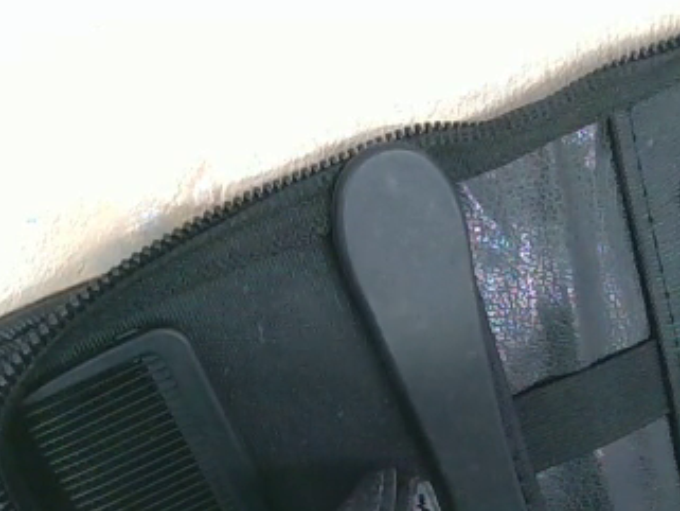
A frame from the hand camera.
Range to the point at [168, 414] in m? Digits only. 0.133
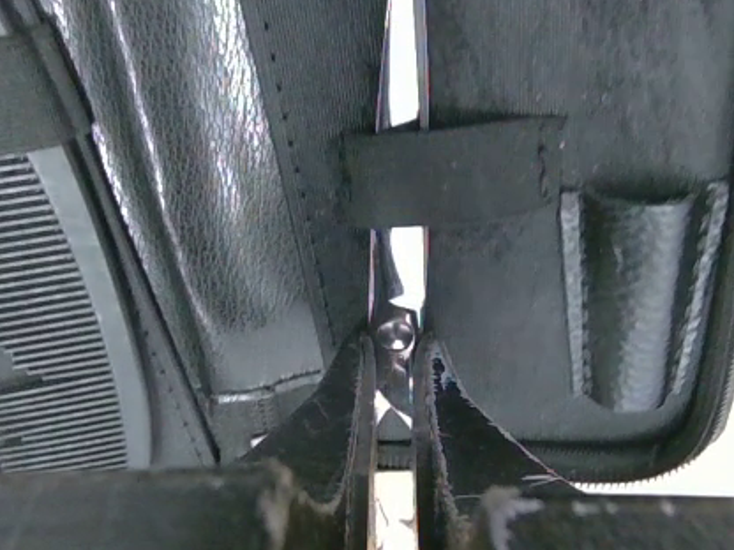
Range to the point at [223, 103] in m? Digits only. 0.125
